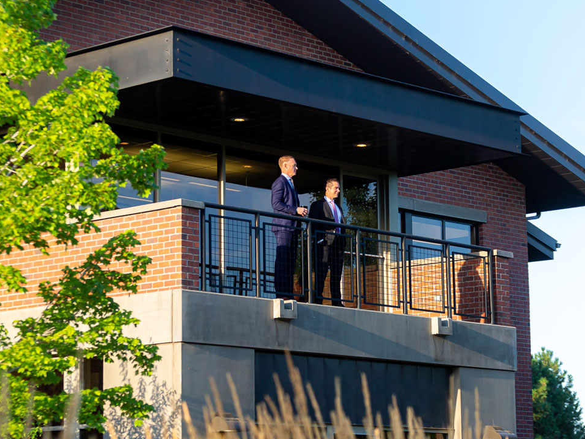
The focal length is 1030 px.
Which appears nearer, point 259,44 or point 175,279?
point 175,279

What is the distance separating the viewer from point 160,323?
1042cm

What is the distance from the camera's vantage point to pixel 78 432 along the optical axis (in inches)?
426

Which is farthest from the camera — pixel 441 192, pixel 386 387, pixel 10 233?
pixel 441 192

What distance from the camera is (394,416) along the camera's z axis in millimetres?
4220

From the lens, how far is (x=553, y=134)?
58.9 ft

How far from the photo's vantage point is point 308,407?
469 inches

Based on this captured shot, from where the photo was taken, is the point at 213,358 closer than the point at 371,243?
Yes

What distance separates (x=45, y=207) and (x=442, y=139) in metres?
6.84

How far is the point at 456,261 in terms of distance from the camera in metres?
14.8

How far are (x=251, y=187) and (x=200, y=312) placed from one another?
4.21 meters

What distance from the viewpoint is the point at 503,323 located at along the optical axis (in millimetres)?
14071

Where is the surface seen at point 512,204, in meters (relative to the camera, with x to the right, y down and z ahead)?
(4.06, -0.27, 19.08)

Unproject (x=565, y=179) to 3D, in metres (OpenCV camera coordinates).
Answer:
(4.99, -0.73, 18.87)

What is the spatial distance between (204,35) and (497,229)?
357 inches

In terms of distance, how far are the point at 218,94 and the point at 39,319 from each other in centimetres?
407

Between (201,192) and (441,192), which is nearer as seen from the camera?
(201,192)

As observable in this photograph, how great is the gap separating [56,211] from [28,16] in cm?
202

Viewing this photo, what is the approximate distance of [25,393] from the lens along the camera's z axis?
8.16 meters

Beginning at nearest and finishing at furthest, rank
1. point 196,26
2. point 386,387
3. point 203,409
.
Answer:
point 203,409 → point 386,387 → point 196,26

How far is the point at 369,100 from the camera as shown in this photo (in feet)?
42.7

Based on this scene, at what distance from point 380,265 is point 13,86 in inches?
245

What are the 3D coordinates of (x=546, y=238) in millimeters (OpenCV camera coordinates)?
(5107, 379, 20817)
